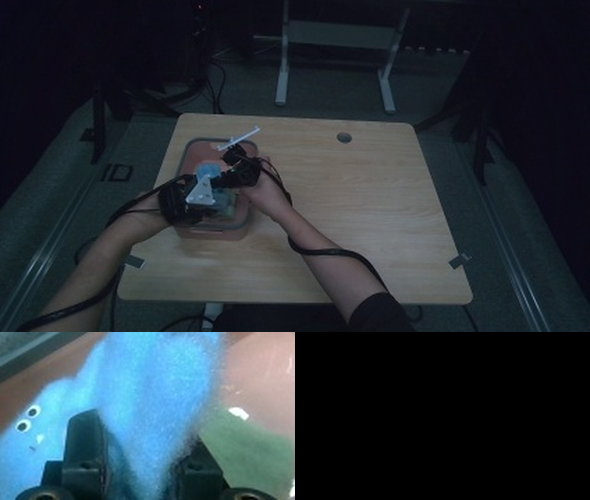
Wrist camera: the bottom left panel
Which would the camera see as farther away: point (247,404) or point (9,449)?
point (247,404)
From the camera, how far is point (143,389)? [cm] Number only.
8.4
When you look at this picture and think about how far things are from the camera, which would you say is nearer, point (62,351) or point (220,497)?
point (220,497)
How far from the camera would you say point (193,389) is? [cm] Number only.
7.9
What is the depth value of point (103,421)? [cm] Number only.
9.2
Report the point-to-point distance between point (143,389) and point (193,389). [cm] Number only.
1.1
